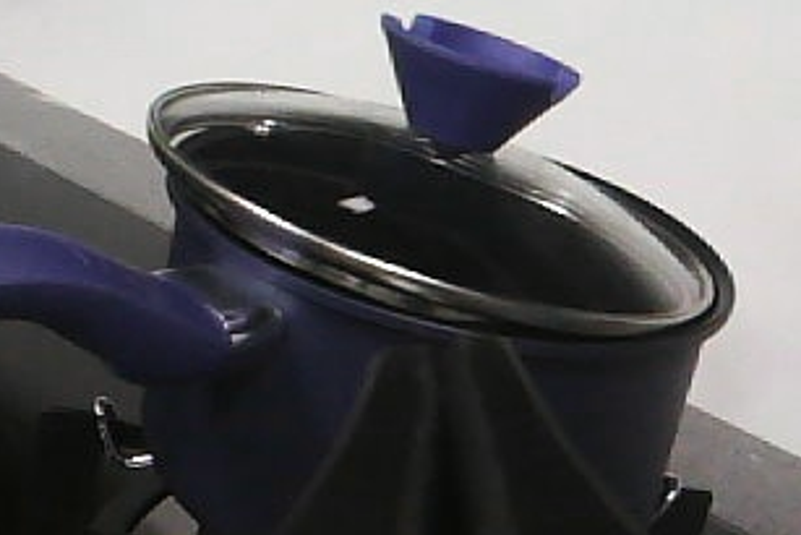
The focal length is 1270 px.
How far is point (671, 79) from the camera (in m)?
0.64
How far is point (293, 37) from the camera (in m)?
0.78
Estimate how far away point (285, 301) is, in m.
0.33
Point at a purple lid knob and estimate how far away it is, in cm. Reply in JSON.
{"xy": [470, 82], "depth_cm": 37.2}
